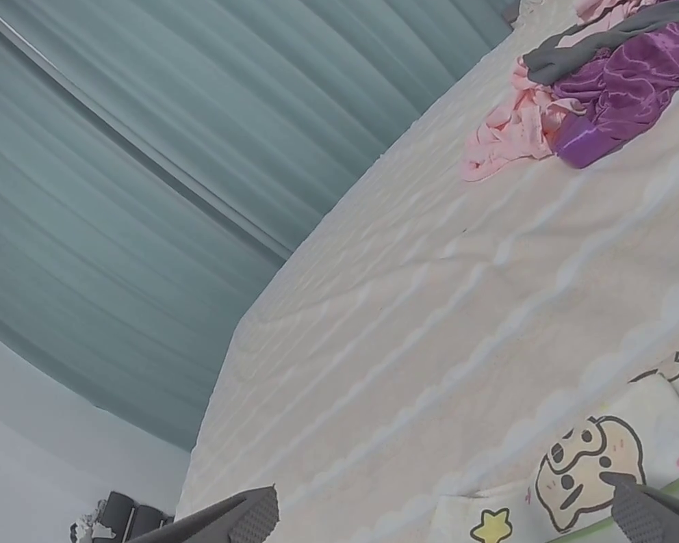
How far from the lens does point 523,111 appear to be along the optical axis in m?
0.31

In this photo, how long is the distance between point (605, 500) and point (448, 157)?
57.3cm

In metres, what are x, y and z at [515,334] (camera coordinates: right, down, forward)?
(0.116, 0.041, 0.214)

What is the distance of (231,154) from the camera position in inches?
58.70

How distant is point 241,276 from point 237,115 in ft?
2.40

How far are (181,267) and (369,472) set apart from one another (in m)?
1.70

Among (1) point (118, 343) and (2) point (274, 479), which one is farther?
(1) point (118, 343)

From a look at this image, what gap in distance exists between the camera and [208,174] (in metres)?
1.52

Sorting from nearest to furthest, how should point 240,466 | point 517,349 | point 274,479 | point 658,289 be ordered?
point 658,289
point 517,349
point 274,479
point 240,466

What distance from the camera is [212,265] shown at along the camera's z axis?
5.700ft

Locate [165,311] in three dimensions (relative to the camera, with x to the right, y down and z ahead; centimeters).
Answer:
(-92.0, 18.8, 184.6)

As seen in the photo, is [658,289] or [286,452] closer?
[658,289]

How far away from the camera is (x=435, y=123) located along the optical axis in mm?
856

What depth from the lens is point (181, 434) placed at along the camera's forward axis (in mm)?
2205

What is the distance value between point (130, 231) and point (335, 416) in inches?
65.95

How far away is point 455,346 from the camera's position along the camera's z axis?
26.2 centimetres

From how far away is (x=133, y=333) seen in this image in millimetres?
1894

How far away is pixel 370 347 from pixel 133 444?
2371 mm

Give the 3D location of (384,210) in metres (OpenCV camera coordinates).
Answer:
(0.084, -0.119, 0.689)

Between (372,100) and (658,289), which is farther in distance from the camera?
(372,100)

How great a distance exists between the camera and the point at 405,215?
0.56m

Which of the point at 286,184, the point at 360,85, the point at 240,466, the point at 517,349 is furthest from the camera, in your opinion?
the point at 286,184

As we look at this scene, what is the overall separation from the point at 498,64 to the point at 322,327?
0.76 m
